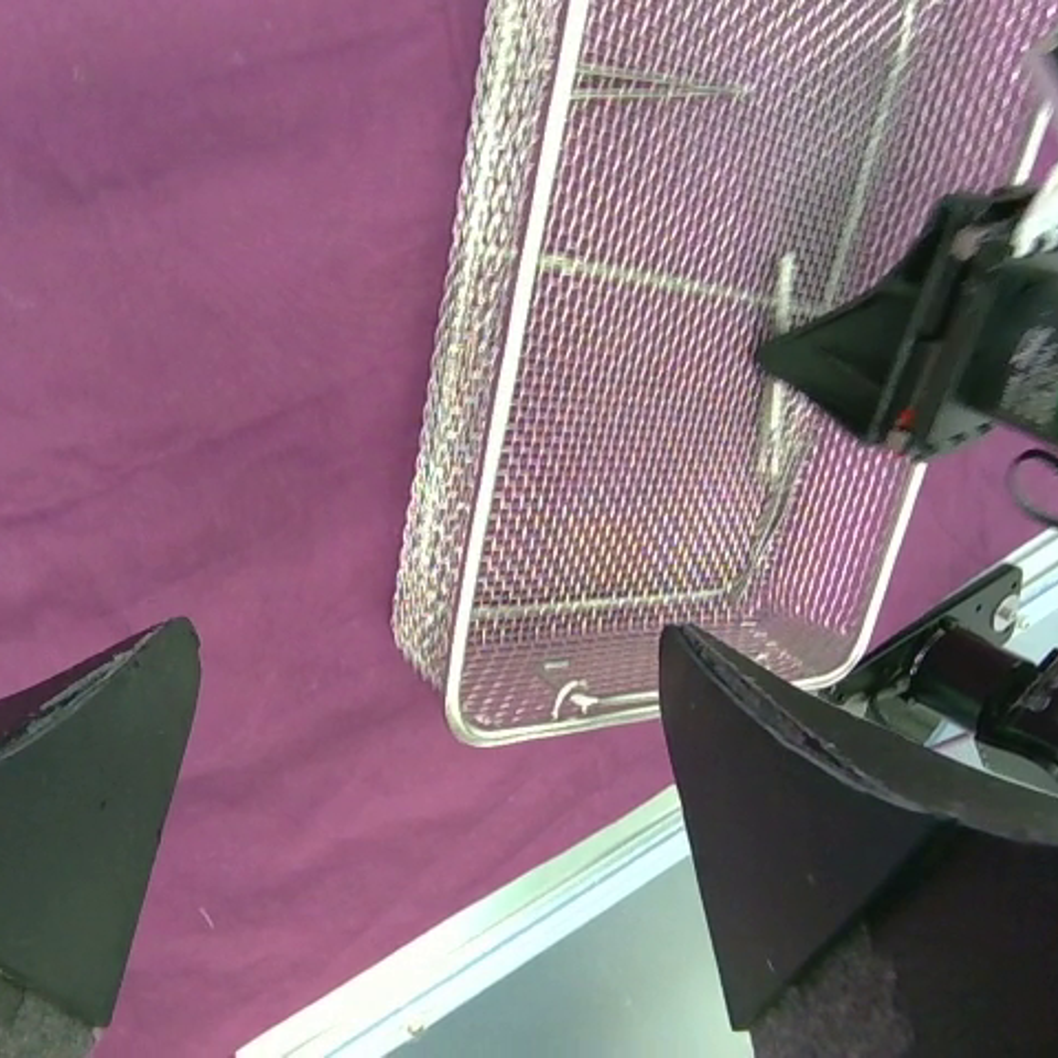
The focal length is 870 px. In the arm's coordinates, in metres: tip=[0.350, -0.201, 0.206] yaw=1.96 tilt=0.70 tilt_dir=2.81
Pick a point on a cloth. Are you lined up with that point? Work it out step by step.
Cloth: at (104, 254)
Going straight down, the gripper lands at: (190, 412)
Error right in the picture ≈ -0.021 m
Error up in the picture ≈ 0.053 m
Picture right, in the arm's axes = (cos(yaw), sin(yaw)) = (cos(1.96), sin(1.96)) = (-0.379, 0.925)
Picture up, in the arm's axes = (-sin(yaw), cos(yaw)) = (-0.925, -0.379)
Move = error right × picture right + error up × picture up = -0.021 × (-0.379, 0.925) + 0.053 × (-0.925, -0.379) = (-0.041, -0.040) m
Target = tip + move = (0.350, -0.201) + (-0.041, -0.040) = (0.309, -0.241) m
Distance to move = √((-0.041)² + (-0.040)²) = 0.057 m
Lined up (within 0.02 m)? 0.057 ≥ 0.02, so no
